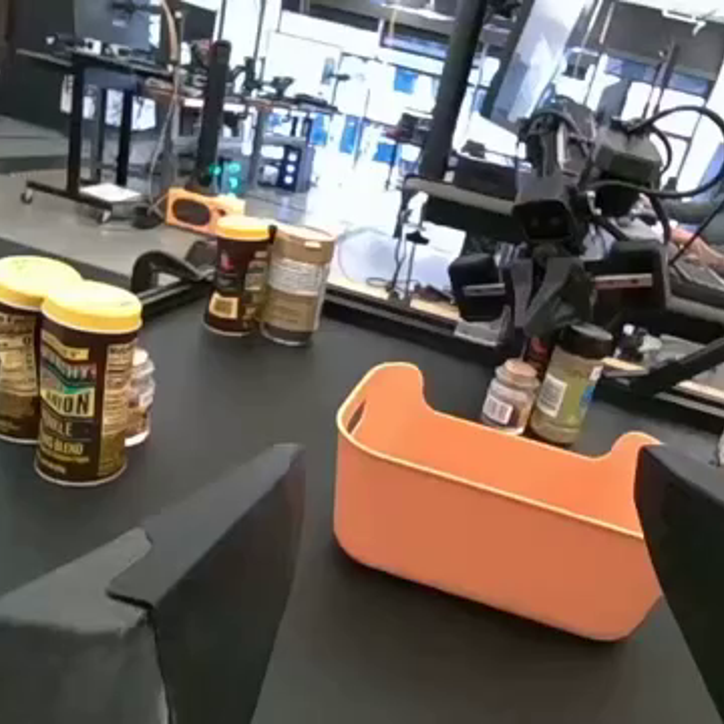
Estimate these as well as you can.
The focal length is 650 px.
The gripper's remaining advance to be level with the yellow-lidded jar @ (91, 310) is 0.235 m.
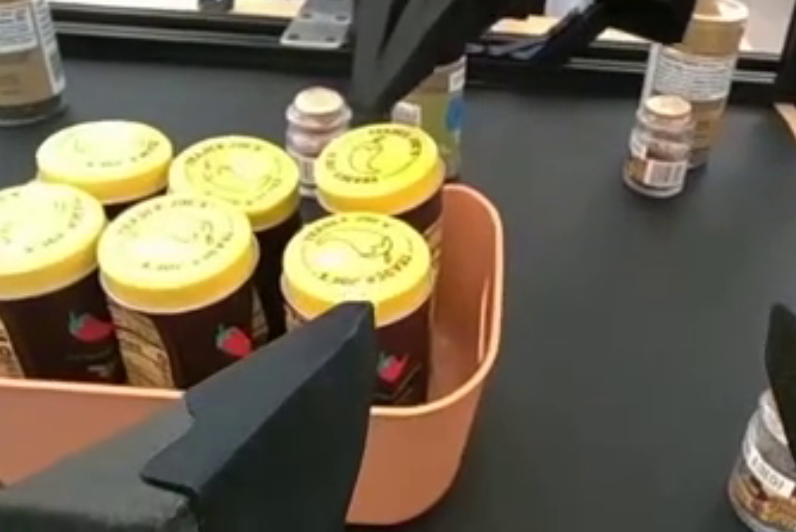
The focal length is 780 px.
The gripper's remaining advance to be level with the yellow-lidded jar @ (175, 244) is 0.135 m.
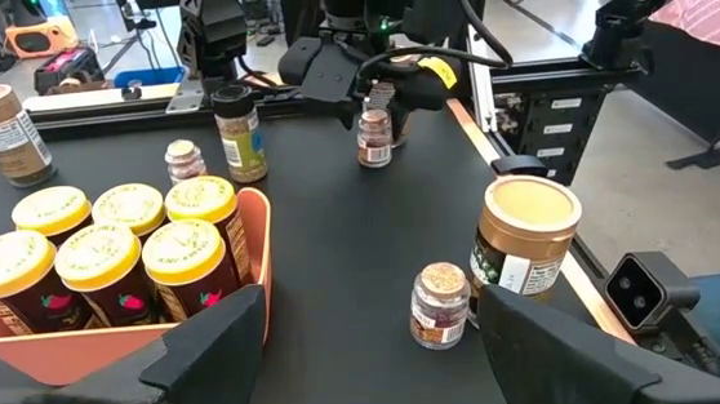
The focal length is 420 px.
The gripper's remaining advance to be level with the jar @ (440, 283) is 0.164 m.
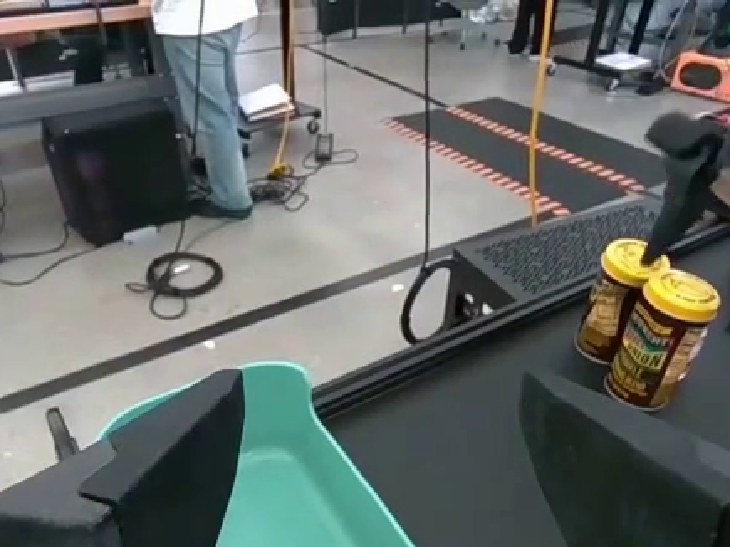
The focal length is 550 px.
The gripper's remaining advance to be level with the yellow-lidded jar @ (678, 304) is 0.271 m.
